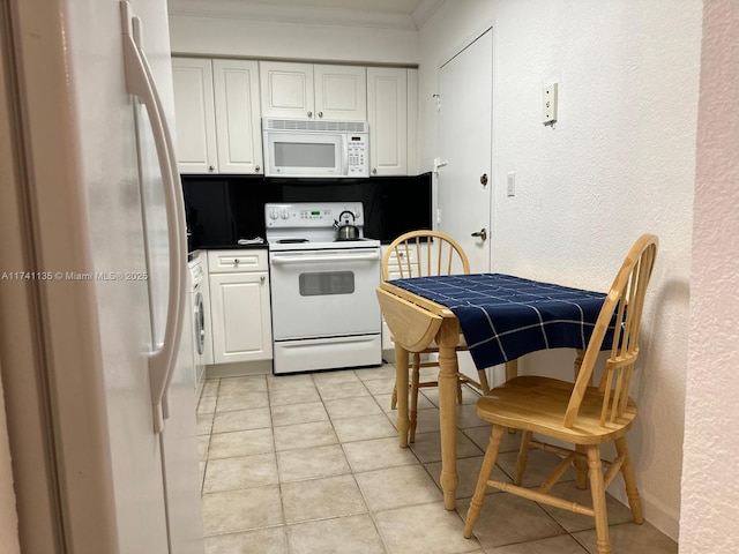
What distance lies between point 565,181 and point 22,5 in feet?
6.80

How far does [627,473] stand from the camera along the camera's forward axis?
5.62ft

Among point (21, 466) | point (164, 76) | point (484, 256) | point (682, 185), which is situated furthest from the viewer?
point (484, 256)

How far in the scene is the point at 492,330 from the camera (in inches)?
63.1

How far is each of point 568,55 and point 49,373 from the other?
223 centimetres

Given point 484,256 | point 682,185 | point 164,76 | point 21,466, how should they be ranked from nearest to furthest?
point 21,466 → point 164,76 → point 682,185 → point 484,256

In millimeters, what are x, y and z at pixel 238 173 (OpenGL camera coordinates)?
(-1002, 790, -3789)

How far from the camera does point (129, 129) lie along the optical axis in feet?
2.67

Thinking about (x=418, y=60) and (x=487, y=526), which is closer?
(x=487, y=526)

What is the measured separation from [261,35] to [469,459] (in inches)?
126

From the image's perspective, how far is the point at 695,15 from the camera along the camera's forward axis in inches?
59.3

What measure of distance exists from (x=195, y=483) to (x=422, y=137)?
3275 mm

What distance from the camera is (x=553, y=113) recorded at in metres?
2.23

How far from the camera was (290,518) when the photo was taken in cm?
187

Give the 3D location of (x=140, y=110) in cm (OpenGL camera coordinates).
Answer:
(-41, 30, -89)

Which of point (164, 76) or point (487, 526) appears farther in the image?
point (487, 526)

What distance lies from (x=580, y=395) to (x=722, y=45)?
1.06 meters

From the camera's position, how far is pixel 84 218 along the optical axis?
583mm

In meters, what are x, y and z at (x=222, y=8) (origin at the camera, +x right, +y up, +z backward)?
(-1.05, 1.92, -3.54)

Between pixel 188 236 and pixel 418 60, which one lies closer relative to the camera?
pixel 188 236

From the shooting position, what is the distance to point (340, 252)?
3592 mm

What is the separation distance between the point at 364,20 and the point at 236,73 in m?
1.06

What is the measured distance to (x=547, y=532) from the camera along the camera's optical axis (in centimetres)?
175
